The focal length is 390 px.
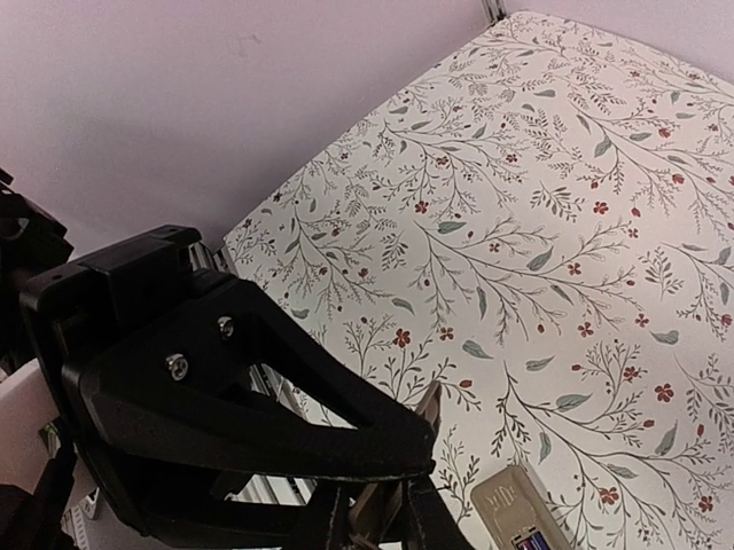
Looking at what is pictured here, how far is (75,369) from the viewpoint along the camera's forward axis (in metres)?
0.07

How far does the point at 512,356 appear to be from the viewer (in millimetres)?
330

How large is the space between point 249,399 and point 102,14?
21.26 inches

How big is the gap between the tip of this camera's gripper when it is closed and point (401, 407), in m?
0.02

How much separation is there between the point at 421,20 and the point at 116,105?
0.53 m

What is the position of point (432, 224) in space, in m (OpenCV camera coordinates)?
(0.073, -0.055, 0.441)

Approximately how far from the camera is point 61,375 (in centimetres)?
7.9

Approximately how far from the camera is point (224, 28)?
45.8 cm

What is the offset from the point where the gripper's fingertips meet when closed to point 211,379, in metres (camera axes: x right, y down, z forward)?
(-0.044, -0.023, 0.005)

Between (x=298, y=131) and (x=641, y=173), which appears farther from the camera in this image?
(x=298, y=131)

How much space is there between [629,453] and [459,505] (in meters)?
0.15

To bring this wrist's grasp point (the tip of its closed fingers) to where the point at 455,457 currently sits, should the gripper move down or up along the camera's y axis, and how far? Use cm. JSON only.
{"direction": "down", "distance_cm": 10.8}

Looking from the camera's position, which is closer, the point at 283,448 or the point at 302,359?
the point at 283,448

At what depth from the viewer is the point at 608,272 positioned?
324 mm

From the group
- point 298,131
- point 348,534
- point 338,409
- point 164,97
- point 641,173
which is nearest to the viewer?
point 348,534

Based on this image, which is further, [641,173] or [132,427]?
[641,173]

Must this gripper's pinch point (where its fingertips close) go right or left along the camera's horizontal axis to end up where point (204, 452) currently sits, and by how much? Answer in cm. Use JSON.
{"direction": "left", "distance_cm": 3.7}

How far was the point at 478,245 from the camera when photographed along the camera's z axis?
40.2 centimetres

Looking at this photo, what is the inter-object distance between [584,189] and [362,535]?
409 millimetres

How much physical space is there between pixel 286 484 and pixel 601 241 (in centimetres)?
40.3

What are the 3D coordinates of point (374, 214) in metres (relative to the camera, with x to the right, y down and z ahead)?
(0.007, -0.072, 0.487)

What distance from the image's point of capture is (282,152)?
2.062 feet

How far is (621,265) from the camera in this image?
12.58 inches

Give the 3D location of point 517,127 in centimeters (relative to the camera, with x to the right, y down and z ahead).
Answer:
(19.2, -18.7, 45.7)

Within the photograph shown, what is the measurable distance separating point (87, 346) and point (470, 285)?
1.143ft

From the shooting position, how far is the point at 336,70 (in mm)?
589

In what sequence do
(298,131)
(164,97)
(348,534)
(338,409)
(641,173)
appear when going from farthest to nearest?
(298,131) > (164,97) > (641,173) > (338,409) > (348,534)
